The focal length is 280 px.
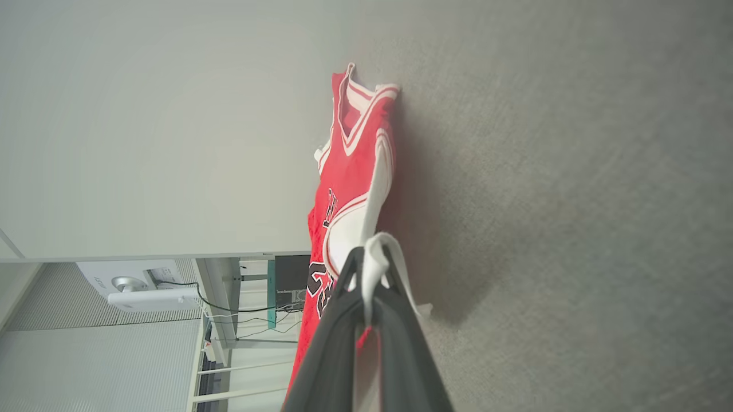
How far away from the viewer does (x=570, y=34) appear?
0.102 metres

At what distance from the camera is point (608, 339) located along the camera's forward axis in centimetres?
9.3

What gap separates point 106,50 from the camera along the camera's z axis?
48.9 centimetres

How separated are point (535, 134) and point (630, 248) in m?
0.058

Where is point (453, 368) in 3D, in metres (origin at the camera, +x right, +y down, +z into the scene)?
(0.054, 0.085, 0.173)

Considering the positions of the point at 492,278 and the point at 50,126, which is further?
the point at 50,126

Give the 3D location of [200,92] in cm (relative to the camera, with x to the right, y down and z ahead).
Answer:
(-33.3, -27.6, 56.0)

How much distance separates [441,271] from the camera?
0.180 meters

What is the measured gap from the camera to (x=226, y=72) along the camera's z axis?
1.843 ft

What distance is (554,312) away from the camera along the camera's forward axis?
115 millimetres

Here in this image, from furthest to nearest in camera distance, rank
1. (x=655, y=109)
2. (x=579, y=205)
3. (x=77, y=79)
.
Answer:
(x=77, y=79) > (x=579, y=205) > (x=655, y=109)

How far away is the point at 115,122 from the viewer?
21.28 inches

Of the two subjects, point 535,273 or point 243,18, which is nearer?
point 535,273

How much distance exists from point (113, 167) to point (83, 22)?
0.262m

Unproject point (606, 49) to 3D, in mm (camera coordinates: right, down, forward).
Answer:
(81, -61, 91)

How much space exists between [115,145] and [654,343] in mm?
788

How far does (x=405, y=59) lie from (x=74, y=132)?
67.5 centimetres

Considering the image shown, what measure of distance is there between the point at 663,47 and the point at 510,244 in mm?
85

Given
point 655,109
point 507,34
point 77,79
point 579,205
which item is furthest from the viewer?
point 77,79

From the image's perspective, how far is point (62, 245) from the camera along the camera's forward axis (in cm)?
59.9

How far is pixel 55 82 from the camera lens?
0.489 m

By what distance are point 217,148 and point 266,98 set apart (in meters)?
0.150
